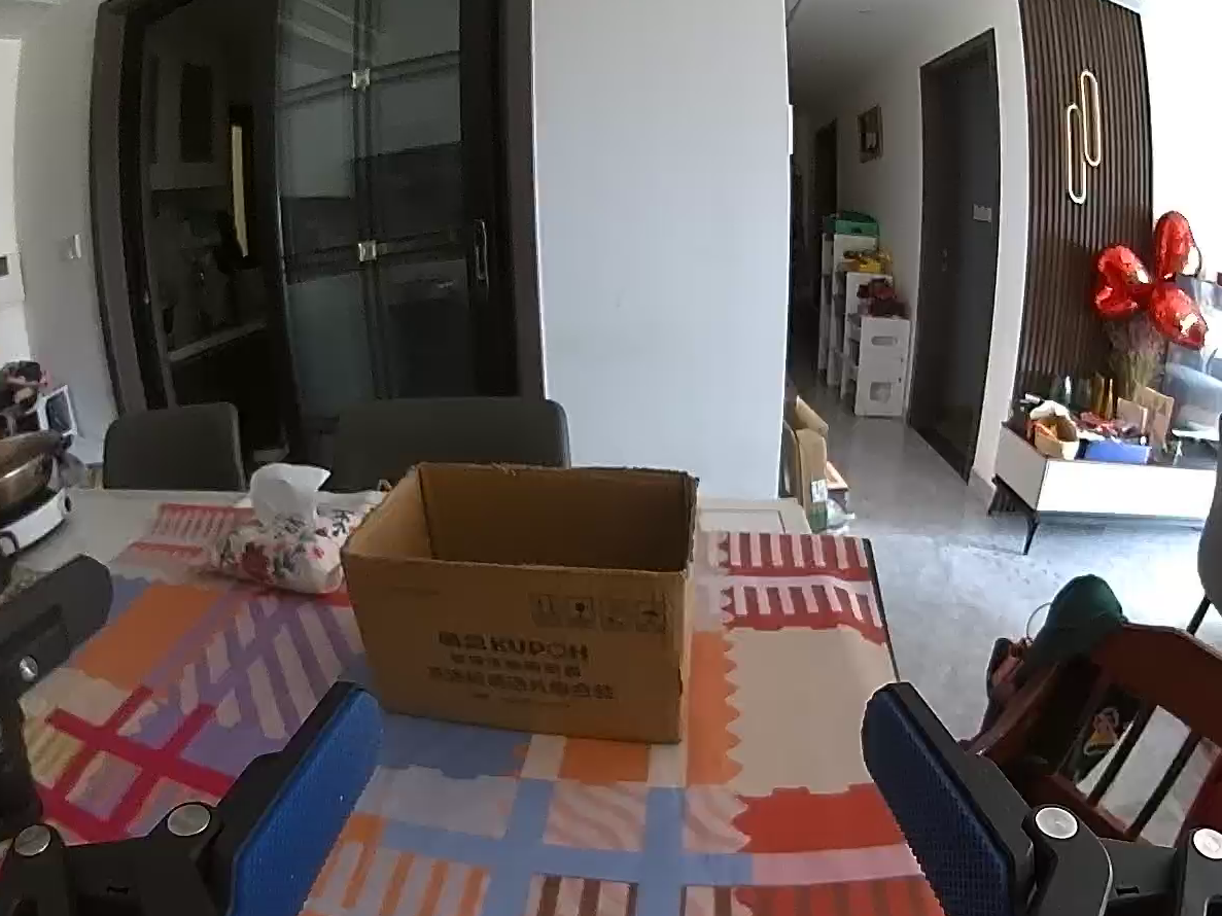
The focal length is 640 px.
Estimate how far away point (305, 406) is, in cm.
174.0
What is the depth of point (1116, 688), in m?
0.450
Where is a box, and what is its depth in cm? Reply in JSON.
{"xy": [529, 600], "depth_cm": 37.6}
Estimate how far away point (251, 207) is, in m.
2.936
